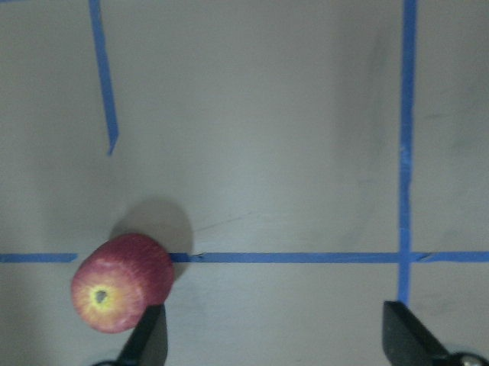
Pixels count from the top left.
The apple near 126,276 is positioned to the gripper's left.
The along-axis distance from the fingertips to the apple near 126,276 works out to 109 millimetres.
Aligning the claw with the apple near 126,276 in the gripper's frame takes 104 millimetres to the left and 23 millimetres down.
